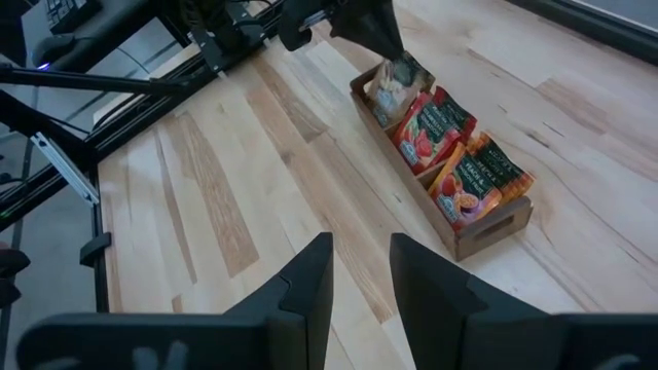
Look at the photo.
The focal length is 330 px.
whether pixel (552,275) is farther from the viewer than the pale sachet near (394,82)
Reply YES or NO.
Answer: NO
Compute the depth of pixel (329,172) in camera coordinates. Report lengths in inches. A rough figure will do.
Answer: ~18 inches
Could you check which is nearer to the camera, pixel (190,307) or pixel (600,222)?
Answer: Pixel (600,222)
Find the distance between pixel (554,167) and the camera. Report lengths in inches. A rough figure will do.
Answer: ~14 inches
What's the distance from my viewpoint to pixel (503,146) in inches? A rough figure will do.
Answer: ~15 inches
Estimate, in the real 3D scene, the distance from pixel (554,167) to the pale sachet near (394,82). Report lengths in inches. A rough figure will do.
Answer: ~8 inches
